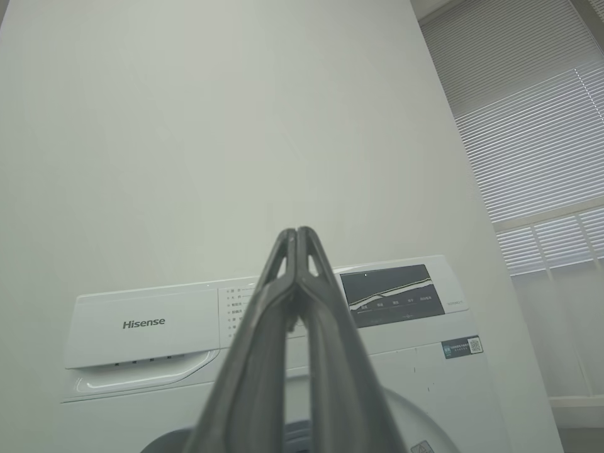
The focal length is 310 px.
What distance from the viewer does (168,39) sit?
47.08 inches

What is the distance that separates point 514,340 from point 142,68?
1.72 m

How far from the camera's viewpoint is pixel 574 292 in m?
1.50

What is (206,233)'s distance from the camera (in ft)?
3.25

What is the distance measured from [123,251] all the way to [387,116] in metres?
1.12

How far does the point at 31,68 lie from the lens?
1.06 meters

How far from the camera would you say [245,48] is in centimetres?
124.9

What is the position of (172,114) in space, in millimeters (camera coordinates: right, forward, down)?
(-466, 1095, -401)

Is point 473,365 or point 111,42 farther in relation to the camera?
point 111,42

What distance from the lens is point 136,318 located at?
1.419ft

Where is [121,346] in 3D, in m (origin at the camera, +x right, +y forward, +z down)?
(-0.244, 0.415, 0.162)

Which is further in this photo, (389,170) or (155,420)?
(389,170)

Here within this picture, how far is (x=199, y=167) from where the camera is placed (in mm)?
1053

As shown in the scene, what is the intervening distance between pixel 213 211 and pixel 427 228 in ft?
2.59

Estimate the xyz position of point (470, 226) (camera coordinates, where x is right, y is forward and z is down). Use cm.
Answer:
(66.5, 121.7, -0.1)

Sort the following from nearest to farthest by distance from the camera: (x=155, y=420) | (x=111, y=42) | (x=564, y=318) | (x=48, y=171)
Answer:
(x=155, y=420)
(x=48, y=171)
(x=111, y=42)
(x=564, y=318)

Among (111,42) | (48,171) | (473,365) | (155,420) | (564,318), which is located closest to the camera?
(155,420)

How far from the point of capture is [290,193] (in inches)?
43.09

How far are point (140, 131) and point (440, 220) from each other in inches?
45.22

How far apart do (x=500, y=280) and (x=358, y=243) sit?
1.998ft

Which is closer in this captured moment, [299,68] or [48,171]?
[48,171]

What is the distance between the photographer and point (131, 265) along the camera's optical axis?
36.22 inches

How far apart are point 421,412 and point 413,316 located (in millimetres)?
133
